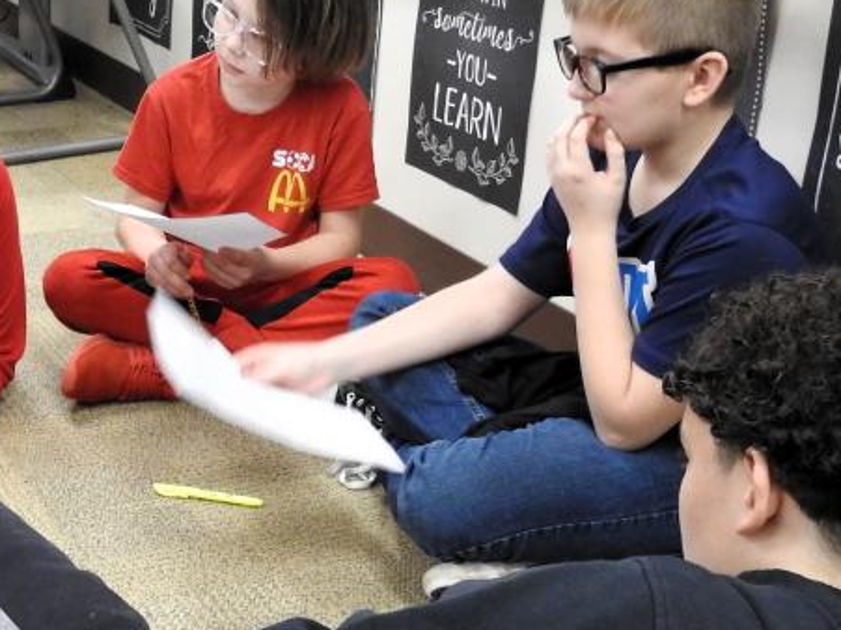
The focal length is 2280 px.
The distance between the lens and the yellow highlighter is 8.1 ft.
